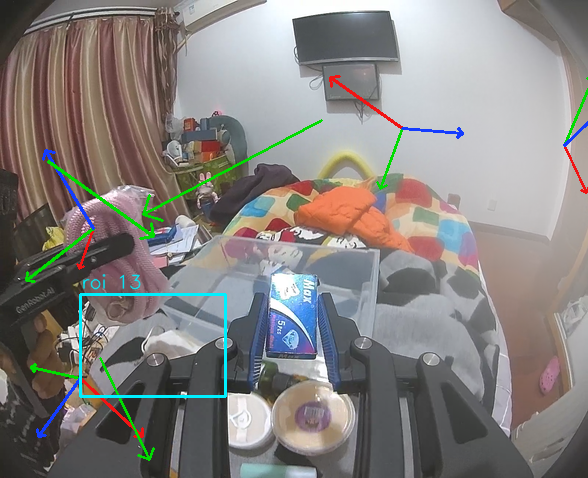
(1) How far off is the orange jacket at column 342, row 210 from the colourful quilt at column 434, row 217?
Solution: 0.408 m
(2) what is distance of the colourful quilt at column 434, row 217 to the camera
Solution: 0.673 m
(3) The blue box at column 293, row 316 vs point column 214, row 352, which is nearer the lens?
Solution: point column 214, row 352
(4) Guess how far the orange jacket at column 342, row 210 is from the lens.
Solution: 0.523 m
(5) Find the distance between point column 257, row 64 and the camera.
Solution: 1.430 m
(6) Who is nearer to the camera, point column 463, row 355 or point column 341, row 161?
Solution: point column 463, row 355
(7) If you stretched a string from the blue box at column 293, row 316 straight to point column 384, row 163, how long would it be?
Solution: 1.757 m
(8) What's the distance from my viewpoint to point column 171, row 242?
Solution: 0.849 m
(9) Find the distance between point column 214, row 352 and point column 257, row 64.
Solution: 2.049 m
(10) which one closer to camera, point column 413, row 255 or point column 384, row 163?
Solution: point column 413, row 255
